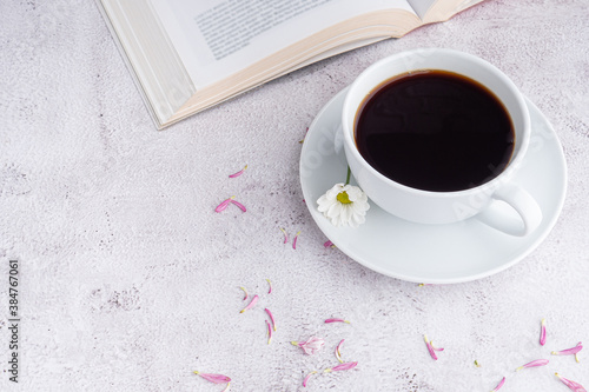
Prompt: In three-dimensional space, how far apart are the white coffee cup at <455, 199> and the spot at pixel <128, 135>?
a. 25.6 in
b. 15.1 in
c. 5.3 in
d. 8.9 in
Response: d

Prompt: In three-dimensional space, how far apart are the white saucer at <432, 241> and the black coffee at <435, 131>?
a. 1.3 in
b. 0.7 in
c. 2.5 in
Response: c

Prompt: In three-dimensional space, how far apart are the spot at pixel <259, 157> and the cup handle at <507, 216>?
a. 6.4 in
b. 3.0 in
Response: a

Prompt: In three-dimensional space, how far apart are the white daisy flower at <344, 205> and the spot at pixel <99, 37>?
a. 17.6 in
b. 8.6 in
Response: b

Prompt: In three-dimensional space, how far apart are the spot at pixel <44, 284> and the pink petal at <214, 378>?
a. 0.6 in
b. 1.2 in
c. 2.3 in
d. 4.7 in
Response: d

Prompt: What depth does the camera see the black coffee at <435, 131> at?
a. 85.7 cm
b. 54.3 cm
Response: b

